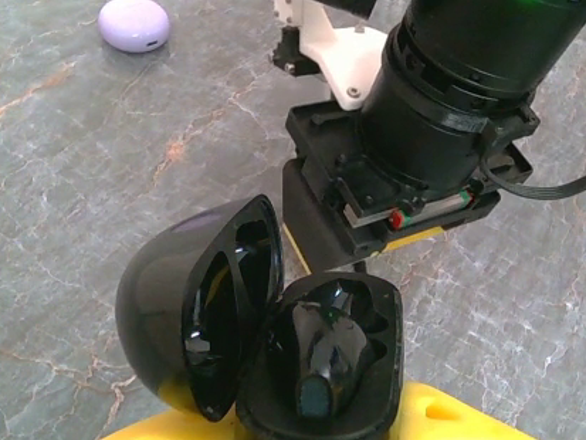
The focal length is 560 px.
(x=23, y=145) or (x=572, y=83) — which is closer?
(x=23, y=145)

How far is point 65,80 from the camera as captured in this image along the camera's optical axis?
0.375m

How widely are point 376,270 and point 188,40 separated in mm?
230

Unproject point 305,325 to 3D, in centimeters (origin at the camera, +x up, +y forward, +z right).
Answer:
(-1.3, 7.1, 0.2)

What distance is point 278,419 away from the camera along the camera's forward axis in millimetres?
65

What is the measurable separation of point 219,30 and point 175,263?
1.304 ft

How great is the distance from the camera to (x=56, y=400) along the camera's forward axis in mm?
255

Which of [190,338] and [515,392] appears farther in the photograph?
[515,392]

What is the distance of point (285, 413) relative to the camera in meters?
0.066

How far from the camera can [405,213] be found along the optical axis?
232 millimetres

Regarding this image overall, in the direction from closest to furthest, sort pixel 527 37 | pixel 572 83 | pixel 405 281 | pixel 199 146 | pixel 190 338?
pixel 190 338, pixel 527 37, pixel 405 281, pixel 199 146, pixel 572 83

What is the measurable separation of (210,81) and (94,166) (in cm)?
10.9

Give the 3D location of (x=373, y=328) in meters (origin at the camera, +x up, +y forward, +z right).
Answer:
(-0.017, 0.089, 0.013)

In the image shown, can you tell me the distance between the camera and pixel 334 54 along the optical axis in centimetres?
26.6

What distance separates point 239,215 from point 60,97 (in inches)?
12.79

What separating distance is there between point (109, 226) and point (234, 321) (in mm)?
253

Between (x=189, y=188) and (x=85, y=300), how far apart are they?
9.0 centimetres

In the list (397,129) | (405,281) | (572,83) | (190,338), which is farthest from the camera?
(572,83)

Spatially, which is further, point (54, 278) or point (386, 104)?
point (54, 278)

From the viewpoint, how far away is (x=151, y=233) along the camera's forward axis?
31.5 centimetres

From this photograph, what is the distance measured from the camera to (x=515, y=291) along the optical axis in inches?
13.03

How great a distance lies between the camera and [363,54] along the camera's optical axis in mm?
267

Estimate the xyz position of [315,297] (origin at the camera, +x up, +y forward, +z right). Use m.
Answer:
(-0.013, 0.092, 0.004)
